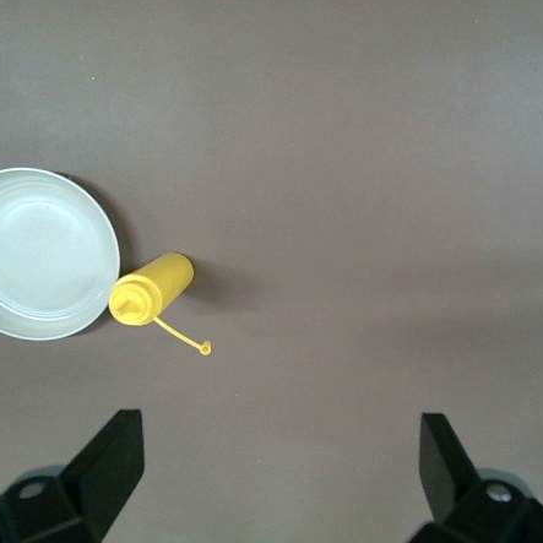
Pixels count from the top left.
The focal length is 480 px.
fingertips → the yellow squeeze bottle: 292 millimetres
